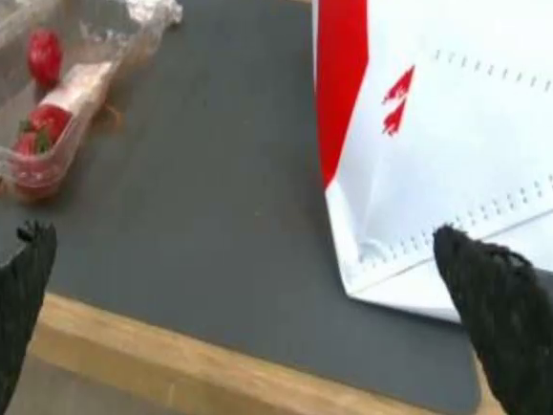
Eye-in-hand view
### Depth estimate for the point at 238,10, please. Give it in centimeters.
47.6cm

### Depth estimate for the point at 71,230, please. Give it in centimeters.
23.6cm

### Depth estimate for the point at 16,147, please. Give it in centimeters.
23.9cm

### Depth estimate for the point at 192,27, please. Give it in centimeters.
43.0cm

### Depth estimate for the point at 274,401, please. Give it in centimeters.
19.8cm

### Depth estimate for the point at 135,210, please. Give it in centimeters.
25.6cm

